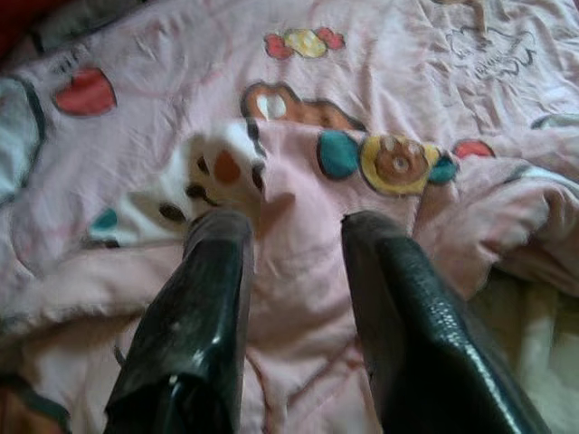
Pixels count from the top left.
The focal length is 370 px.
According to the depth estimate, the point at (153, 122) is 411 mm from the camera.
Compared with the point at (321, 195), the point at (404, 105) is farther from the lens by 147 mm.
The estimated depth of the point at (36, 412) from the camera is 253 mm.
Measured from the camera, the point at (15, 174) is 363 mm away.
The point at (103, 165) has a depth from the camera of 375 mm.
